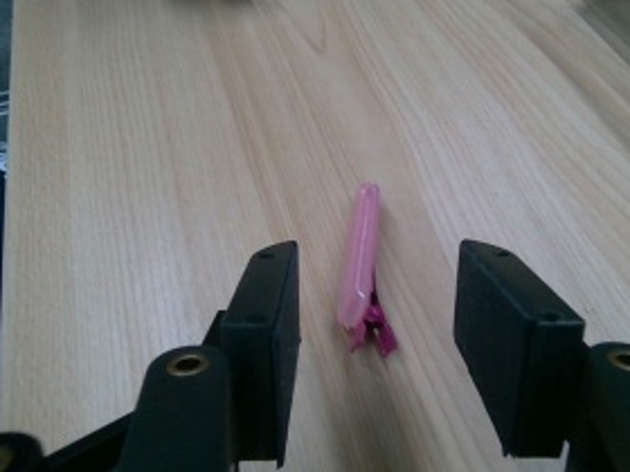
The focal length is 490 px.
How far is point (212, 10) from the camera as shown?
22.5 centimetres

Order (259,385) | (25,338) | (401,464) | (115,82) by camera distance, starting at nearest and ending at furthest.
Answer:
(259,385) < (401,464) < (25,338) < (115,82)

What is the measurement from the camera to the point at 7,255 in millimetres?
160

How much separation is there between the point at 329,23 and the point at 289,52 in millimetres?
25

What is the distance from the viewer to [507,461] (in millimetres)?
113

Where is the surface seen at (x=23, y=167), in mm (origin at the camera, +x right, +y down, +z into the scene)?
(-104, -25, 180)

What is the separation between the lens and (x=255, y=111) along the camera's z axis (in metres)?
0.187

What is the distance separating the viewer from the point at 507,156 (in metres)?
0.166

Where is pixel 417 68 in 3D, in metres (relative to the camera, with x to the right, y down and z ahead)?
(0.041, -0.066, 0.193)

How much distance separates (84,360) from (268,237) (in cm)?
6.3

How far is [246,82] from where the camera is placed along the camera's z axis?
0.197 metres

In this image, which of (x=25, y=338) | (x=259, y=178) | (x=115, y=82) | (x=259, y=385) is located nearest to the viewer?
(x=259, y=385)

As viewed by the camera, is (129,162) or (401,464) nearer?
(401,464)

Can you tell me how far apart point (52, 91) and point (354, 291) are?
154 millimetres

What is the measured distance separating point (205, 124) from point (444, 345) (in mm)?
117

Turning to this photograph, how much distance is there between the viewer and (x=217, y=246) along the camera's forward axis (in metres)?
0.155

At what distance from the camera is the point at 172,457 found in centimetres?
5.2

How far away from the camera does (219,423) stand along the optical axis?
0.185 feet

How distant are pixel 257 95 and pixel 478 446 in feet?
0.472

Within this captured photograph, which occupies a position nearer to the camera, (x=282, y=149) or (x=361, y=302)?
(x=361, y=302)

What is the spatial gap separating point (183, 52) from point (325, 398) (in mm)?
156

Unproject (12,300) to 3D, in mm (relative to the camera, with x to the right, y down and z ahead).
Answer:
(-91, 19, 151)

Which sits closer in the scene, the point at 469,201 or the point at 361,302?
the point at 361,302
